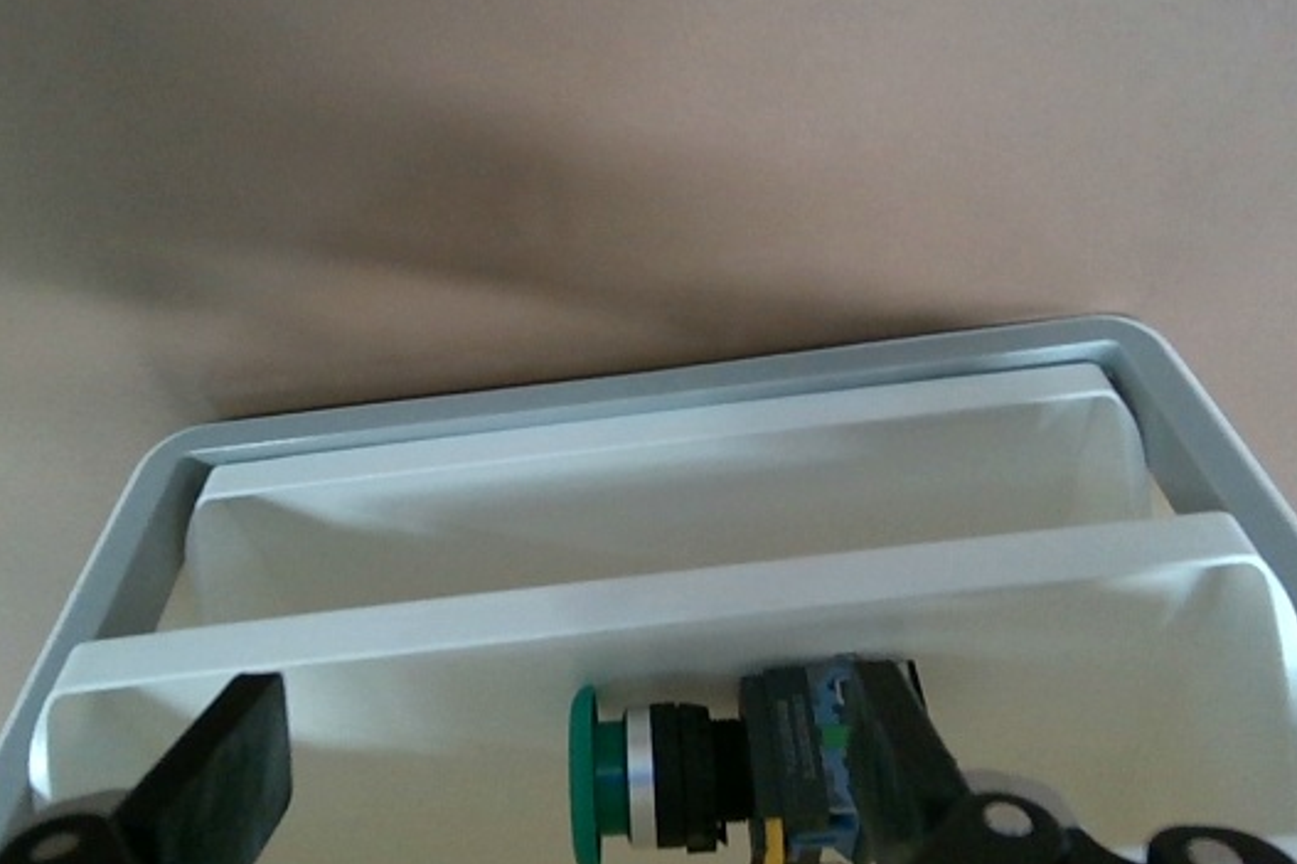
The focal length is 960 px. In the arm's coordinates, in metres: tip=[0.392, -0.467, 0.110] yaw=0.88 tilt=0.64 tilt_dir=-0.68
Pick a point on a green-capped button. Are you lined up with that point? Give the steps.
Green-capped button: at (678, 786)
Spot straight below the gripper: (587, 271)
Gap right in the image ≈ 0.018 m
Gap up in the image ≈ -0.042 m
Image right, in the arm's axes = (cos(yaw), sin(yaw)) = (cos(0.88), sin(0.88)) = (0.637, 0.771)
Image up, in the arm's axes = (-sin(yaw), cos(yaw)) = (-0.771, 0.637)
Move = gap right · image right + gap up · image up = 0.018 · (0.637, 0.771) + (-0.042) · (-0.771, 0.637) = (0.044, -0.013) m
New position = tip + move = (0.392, -0.467) + (0.044, -0.013) = (0.436, -0.480) m
Distance to move = √(0.044² + (-0.013)²) = 0.046 m
Lined up (within 0.02 m)? 0.046 ≥ 0.02, so no
